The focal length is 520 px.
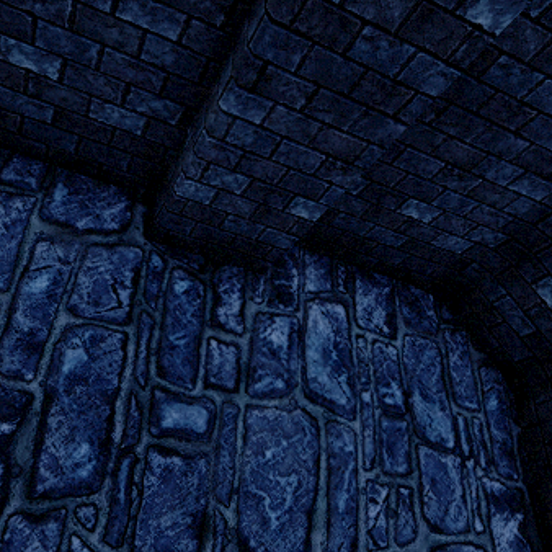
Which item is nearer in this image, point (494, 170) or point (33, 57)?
point (33, 57)

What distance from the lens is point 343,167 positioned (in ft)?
10.3

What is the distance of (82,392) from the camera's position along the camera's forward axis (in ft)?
9.90

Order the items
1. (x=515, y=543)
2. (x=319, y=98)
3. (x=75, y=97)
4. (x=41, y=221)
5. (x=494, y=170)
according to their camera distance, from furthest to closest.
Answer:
1. (x=515, y=543)
2. (x=494, y=170)
3. (x=41, y=221)
4. (x=75, y=97)
5. (x=319, y=98)

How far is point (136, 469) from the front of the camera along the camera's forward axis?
2.97 m

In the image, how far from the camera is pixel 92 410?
300cm

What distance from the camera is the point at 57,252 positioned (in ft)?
11.1

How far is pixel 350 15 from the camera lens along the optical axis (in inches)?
93.4

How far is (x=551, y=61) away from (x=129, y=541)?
3.48 meters

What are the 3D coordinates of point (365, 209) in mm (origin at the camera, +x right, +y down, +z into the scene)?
(648, -491, 4059)

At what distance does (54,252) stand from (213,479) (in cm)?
179

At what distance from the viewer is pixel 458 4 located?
234cm

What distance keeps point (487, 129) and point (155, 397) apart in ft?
8.72

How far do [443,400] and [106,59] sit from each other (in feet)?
11.8

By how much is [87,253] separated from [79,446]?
4.24ft

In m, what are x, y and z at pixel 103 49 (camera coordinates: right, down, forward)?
(-0.98, -1.27, 2.91)

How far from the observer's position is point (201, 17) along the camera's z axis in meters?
2.77

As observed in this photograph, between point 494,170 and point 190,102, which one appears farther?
point 494,170

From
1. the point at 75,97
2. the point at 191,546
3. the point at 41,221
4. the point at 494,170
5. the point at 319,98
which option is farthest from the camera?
the point at 494,170

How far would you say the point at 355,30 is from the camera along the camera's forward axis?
2.43 meters

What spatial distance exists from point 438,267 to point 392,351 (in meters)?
0.87

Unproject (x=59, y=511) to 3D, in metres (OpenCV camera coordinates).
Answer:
(-1.17, 1.27, 2.66)
